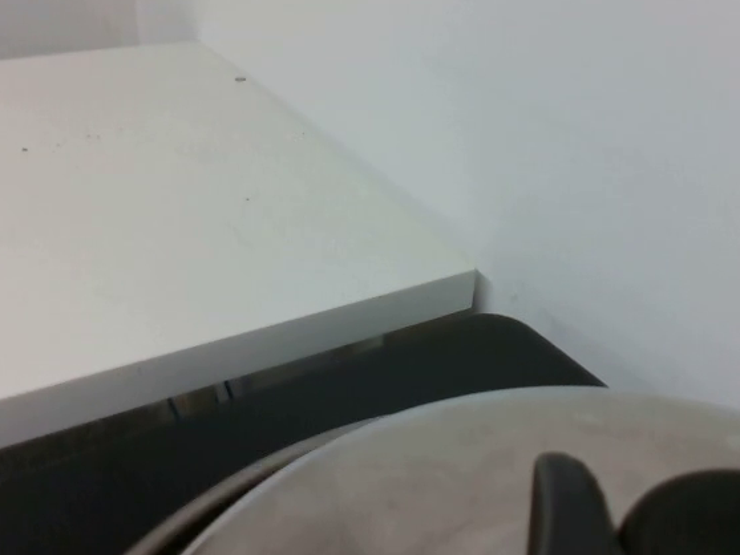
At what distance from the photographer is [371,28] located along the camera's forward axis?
2.105ft

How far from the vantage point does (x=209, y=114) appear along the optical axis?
0.82m

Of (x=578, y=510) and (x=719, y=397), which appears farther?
(x=719, y=397)

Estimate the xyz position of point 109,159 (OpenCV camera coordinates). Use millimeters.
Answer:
(-231, -104, 727)

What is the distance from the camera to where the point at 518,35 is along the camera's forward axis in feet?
1.60

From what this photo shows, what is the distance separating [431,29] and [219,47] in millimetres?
451

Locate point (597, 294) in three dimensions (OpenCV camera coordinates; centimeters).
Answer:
(13.6, 1.0, 48.1)

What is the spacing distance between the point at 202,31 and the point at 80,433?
63.7 centimetres

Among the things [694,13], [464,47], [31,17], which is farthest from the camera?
[31,17]

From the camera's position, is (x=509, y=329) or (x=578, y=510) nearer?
(x=578, y=510)

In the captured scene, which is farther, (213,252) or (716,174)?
(213,252)

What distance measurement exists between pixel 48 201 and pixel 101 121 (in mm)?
166

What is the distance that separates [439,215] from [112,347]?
259 millimetres

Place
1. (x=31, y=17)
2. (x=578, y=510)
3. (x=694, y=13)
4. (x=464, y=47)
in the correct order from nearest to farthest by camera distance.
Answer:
(x=578, y=510)
(x=694, y=13)
(x=464, y=47)
(x=31, y=17)

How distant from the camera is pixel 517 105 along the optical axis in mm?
504

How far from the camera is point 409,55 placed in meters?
0.60

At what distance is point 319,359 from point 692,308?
0.826 ft

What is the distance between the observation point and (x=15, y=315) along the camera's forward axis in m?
0.53

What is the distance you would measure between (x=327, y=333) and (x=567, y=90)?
223mm

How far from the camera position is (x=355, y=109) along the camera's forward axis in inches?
27.50

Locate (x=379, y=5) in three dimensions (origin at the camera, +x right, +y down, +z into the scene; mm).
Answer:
(7, -206, 621)

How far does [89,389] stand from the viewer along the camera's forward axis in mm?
483

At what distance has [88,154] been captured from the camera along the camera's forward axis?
73.7 cm
